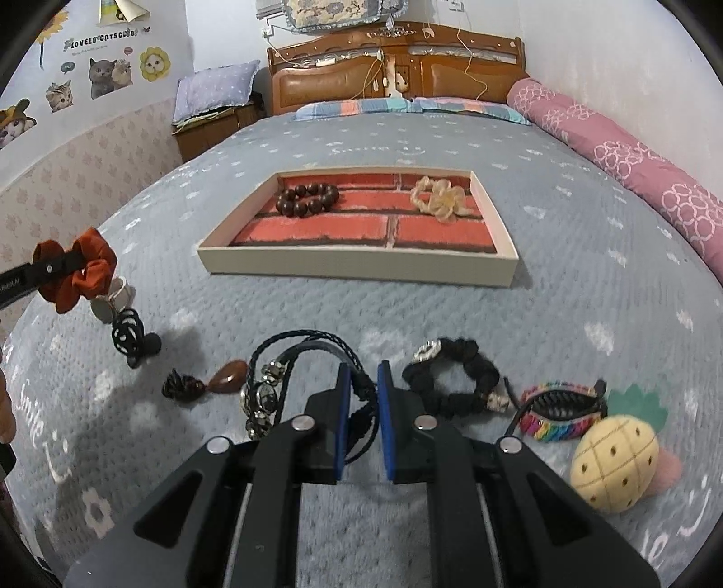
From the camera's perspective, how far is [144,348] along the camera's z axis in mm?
200

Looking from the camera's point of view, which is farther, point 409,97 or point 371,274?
point 409,97

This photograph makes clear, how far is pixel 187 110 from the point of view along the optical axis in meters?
1.35

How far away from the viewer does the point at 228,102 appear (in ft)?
4.38

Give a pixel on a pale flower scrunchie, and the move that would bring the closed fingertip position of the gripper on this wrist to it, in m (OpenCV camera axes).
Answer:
(440, 201), offset (0.098, -0.157, 0.198)

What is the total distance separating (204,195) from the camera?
0.51m

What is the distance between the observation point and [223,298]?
10.17 inches

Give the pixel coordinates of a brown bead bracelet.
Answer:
(307, 199)

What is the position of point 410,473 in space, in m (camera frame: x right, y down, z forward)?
(0.013, 0.046, 0.062)

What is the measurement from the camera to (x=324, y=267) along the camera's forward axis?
0.26 metres

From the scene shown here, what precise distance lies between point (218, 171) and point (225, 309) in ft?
1.98

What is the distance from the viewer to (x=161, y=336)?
227 millimetres

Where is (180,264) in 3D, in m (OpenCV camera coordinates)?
(-0.243, -0.043, 0.315)

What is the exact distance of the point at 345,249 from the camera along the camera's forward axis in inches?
9.39

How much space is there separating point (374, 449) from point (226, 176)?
0.69 meters

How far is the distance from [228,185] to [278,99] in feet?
4.92

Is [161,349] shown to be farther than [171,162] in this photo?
No

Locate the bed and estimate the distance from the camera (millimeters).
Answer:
(316, 308), 240 millimeters

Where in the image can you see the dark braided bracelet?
(310, 344)

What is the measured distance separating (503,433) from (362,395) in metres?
0.10

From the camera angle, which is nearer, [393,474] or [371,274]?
[393,474]
